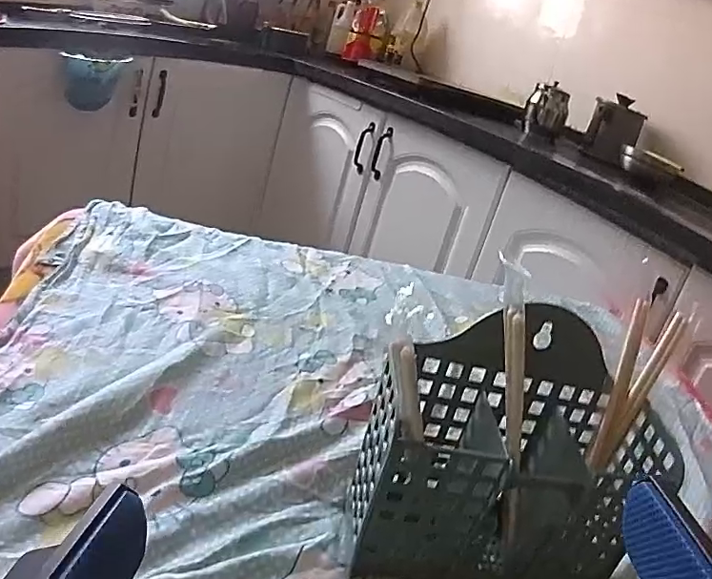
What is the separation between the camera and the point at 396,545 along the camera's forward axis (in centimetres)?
29.9

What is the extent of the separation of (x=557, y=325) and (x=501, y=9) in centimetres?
168.1

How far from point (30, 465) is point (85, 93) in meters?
1.16

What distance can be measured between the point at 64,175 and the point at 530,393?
1.38m

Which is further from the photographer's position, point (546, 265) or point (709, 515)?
point (546, 265)

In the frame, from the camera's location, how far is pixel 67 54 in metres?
1.16

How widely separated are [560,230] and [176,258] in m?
0.65

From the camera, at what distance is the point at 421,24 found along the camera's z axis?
187.3cm

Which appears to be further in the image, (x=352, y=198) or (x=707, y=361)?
(x=352, y=198)

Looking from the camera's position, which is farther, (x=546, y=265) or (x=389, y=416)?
(x=546, y=265)

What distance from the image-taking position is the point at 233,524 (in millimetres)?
323

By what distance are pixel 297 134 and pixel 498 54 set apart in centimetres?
68.7

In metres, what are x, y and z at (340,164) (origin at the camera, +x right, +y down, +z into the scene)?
(-0.039, -0.312, 1.450)

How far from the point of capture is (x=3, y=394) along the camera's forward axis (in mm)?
356

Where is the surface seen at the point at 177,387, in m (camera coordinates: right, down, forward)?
(-0.134, 0.072, 0.422)

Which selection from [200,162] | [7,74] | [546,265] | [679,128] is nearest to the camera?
[546,265]

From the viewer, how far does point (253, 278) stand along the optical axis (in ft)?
2.02

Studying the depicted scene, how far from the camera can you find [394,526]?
0.29 metres

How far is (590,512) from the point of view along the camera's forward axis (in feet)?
0.97

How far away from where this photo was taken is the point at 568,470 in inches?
11.80

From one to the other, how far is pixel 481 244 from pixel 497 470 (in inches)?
33.98

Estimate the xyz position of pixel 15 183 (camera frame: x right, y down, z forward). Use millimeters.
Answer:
(-854, -278, 1287)

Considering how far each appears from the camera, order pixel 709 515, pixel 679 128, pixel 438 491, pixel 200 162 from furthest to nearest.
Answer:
pixel 200 162
pixel 679 128
pixel 709 515
pixel 438 491
